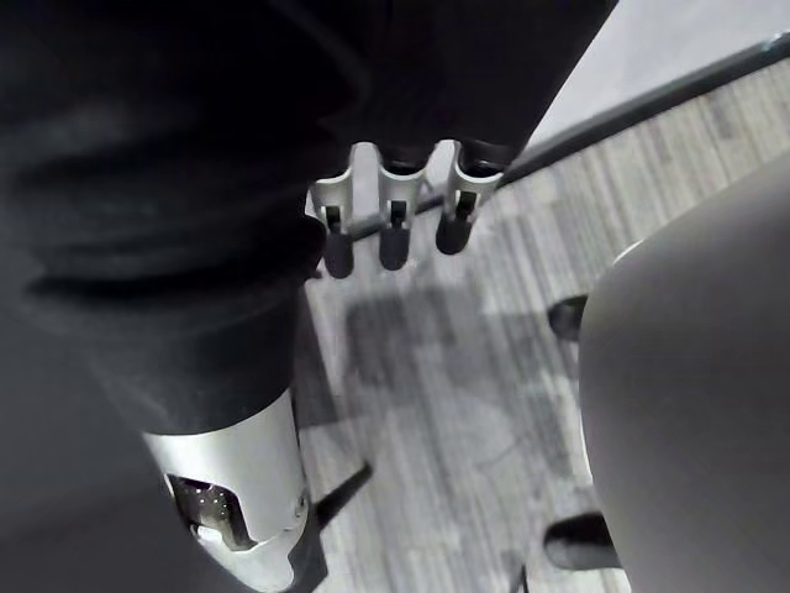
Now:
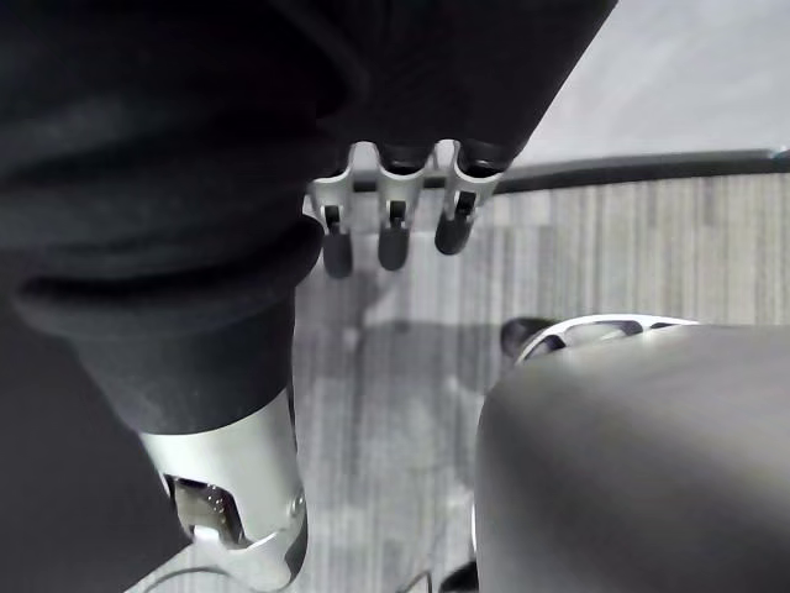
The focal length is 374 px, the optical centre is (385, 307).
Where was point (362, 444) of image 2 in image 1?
[448, 461]
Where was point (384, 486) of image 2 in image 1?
[482, 497]
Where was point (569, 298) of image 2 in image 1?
[606, 259]
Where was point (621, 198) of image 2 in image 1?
[624, 146]
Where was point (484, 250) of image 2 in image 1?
[503, 243]
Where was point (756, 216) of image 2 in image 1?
[776, 111]
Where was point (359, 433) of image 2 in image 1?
[442, 451]
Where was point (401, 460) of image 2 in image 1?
[490, 467]
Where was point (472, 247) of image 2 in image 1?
[490, 245]
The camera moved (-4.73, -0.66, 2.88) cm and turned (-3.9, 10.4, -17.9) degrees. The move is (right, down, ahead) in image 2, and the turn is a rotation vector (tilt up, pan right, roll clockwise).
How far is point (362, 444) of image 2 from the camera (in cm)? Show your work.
Same point in image 1: (448, 461)
Lens distortion: small
Without the rotation = (448, 461) rotated by (3.9, -10.4, 17.9) degrees = (335, 433)
Parallax in x = 335 - 362 = -27 px
Pixels from centre = 335 - 385 = -50 px
Depth = (focal length * move right - pixels from centre * move ahead) / parallax = (374 * (-4.73) - (-50) * 2.88) / (-27) = (-1769.02 - (-144)) / (-27) = -1625.02 / (-27) = 60.2 cm
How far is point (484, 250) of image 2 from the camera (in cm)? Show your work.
Same point in image 1: (503, 243)
Lens distortion: small
Without the rotation = (503, 243) rotated by (3.9, -10.4, 17.9) degrees = (451, 248)
Parallax in x = 451 - 484 = -33 px
Pixels from centre = 451 - 385 = 66 px
Depth = (focal length * move right - pixels from centre * move ahead) / parallax = (374 * (-4.73) - 66 * 2.88) / (-33) = (-1769.02 - 190.08) / (-33) = -1959.1 / (-33) = 59.4 cm
